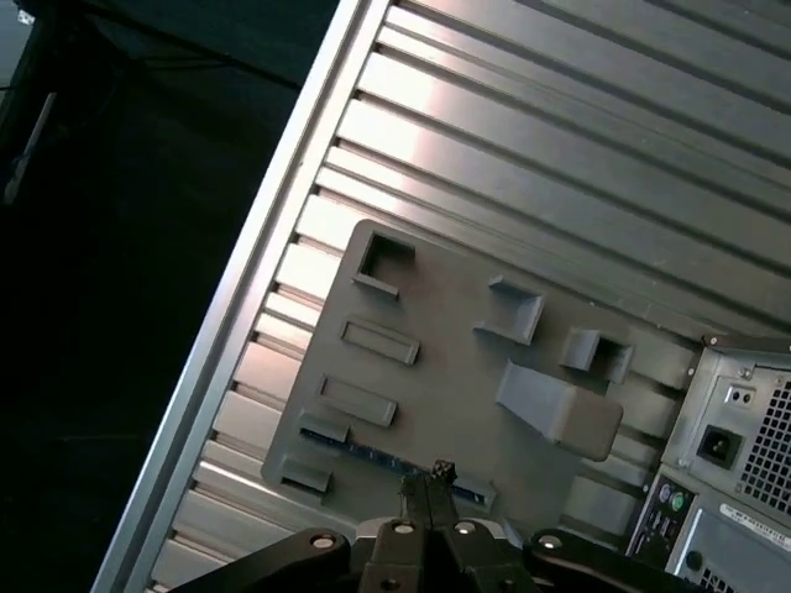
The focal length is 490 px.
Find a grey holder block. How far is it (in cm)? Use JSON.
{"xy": [575, 419], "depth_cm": 22.1}
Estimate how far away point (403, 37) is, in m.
0.376
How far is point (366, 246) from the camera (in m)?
0.323
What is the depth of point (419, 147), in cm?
37.3
